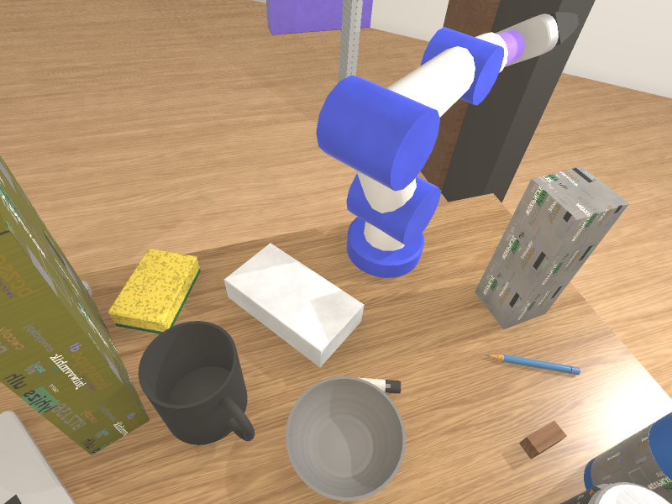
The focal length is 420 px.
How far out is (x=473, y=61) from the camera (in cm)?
59.2

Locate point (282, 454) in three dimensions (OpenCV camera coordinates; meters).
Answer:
(-0.055, 0.211, 0.439)

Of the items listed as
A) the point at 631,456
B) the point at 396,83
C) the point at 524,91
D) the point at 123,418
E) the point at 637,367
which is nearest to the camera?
the point at 631,456

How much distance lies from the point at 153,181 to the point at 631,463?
1691mm

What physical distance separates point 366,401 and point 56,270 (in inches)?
12.68

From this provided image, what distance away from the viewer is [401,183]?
42.8 cm

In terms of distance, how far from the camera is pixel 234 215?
5.129ft

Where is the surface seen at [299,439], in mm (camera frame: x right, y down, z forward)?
(-37, 192, 432)

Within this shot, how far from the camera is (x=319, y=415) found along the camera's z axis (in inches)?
18.03

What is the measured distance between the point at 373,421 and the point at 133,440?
0.253 meters

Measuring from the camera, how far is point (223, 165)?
1.755 m

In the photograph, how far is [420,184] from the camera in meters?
0.525

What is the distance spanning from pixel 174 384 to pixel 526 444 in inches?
15.30

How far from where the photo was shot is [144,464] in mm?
426

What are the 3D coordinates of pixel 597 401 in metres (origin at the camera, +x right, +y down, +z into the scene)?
(0.307, 0.176, 0.496)

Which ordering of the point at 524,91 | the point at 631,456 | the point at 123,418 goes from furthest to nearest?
the point at 524,91 → the point at 123,418 → the point at 631,456

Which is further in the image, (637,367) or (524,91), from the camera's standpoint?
(524,91)

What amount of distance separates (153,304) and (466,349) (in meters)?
0.393

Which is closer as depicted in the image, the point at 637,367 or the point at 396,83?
the point at 396,83

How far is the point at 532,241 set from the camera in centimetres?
46.7

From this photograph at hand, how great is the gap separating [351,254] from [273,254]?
0.373 feet

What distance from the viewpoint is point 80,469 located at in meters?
0.420
